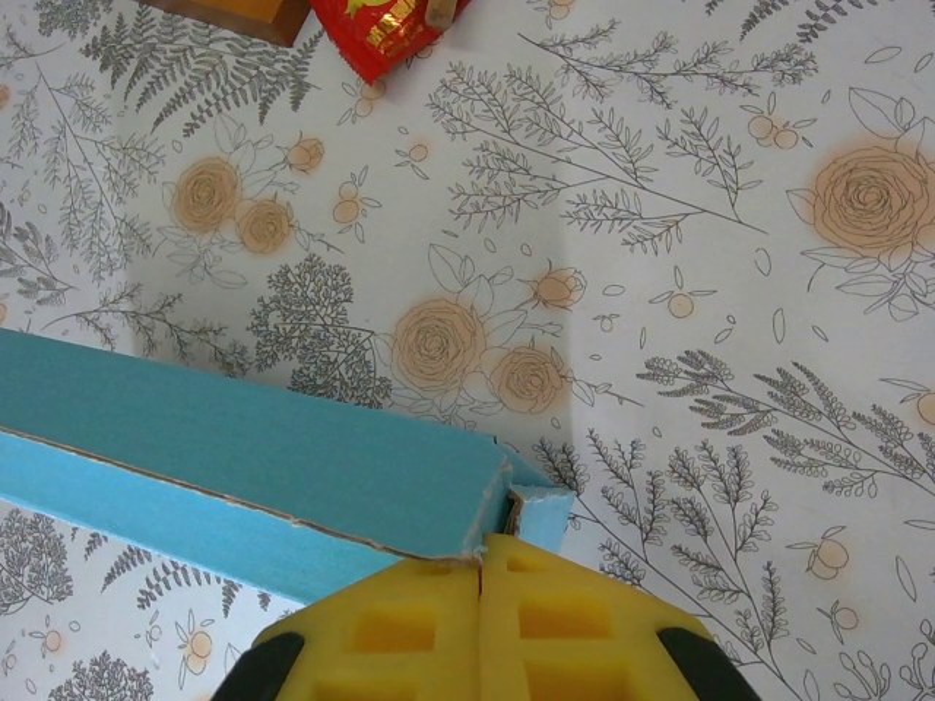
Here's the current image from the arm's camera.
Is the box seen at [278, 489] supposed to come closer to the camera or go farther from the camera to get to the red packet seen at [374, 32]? farther
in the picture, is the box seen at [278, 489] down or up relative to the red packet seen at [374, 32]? down
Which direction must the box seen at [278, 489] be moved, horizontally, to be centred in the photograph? right
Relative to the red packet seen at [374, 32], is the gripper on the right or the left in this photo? right
